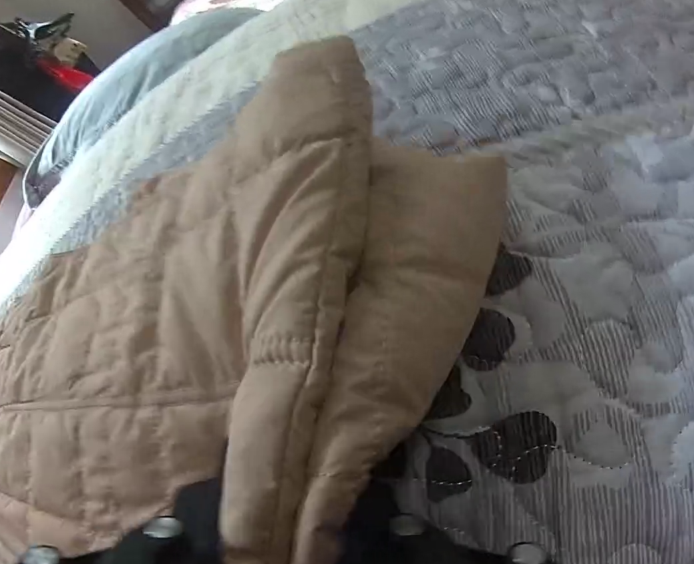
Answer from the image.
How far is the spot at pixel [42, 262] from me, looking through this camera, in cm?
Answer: 39.9 cm
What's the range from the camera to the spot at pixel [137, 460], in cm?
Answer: 12.5 cm
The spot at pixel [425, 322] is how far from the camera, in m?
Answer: 0.099 m
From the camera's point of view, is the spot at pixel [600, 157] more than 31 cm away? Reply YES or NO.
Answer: NO
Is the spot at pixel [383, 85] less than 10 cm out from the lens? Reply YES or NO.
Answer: NO
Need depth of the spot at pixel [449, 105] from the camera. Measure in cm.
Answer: 17.5 cm
